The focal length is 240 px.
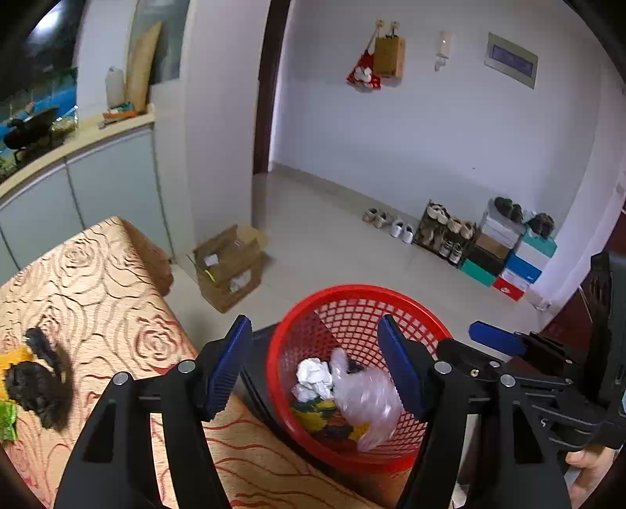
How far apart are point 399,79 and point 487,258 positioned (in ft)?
4.54

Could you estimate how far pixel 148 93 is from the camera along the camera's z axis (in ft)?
1.98

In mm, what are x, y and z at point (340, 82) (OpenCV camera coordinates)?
(217, -1387, 1504)

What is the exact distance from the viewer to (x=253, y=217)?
1.60 m

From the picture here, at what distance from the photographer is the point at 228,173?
855 millimetres

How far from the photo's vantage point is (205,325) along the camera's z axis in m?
0.93

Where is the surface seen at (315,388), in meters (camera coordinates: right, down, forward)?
(0.003, 0.159, 0.270)

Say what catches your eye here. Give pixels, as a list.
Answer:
- rose-patterned tablecloth (98, 282)

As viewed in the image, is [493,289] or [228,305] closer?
[228,305]

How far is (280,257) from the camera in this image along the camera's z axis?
1.32m

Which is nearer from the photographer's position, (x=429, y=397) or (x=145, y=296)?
(x=429, y=397)

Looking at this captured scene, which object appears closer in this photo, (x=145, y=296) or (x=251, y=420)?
(x=251, y=420)

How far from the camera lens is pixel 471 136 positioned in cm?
121.3

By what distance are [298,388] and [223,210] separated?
0.83 m

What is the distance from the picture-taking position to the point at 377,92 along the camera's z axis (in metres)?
1.41

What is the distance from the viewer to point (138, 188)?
0.77 metres

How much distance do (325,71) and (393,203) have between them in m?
1.23

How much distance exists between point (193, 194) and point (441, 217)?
1.45 m
